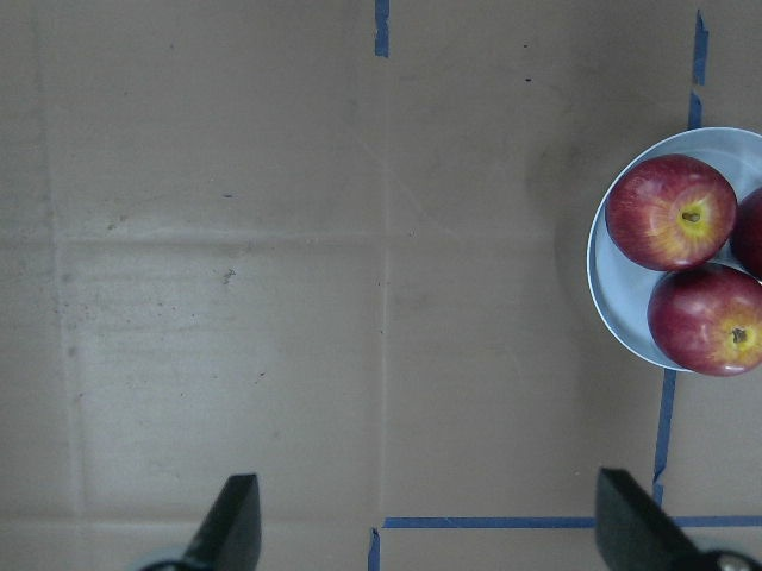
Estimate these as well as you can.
required lateral move for the plate at (620, 284):
Right
the apple at (670, 208) separation from fingertips:
27.8 cm
Wrist camera up/down from the gripper's centerline toward the plate at (620, 284):
Up
the plate at (620, 284) distance to camera:
42.1 cm
